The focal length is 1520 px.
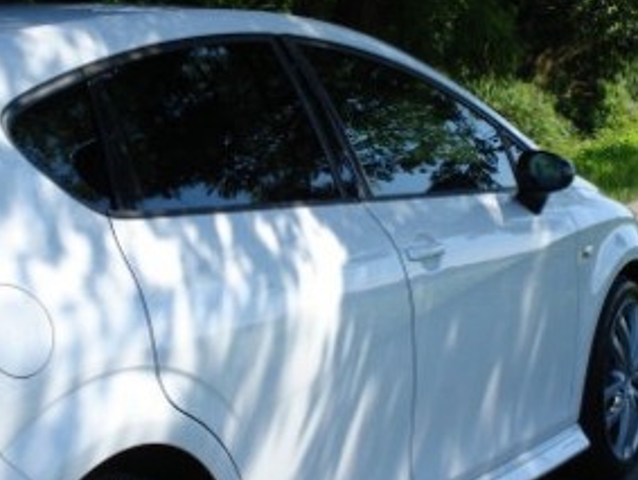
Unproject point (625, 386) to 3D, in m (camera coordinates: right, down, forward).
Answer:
(1.18, 0.56, 5.87)

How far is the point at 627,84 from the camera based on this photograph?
28.9m

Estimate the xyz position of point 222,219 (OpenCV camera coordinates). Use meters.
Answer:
(-0.24, -0.05, 3.72)

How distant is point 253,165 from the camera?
13.1ft

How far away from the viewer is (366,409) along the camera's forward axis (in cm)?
401

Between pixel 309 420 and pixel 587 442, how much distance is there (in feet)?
6.41

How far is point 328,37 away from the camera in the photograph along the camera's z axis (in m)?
4.54

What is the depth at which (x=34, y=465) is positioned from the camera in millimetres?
2904

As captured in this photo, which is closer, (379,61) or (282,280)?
(282,280)

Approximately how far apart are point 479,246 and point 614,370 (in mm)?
1331

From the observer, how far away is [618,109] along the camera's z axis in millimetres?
27943

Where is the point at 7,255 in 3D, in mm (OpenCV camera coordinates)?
(-625, 32, 3042)

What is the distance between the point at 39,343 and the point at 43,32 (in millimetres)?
911

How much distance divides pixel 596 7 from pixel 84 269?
77.4 ft

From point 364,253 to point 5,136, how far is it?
1210mm

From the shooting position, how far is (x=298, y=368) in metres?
3.73

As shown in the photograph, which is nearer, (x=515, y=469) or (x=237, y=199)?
(x=237, y=199)

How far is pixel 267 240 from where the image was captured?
3.81m

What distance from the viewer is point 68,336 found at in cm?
306

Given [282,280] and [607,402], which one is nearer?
[282,280]

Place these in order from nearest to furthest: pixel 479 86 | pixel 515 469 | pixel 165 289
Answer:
pixel 165 289
pixel 515 469
pixel 479 86

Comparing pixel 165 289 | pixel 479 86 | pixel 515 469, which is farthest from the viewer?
pixel 479 86

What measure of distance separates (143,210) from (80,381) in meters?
0.58
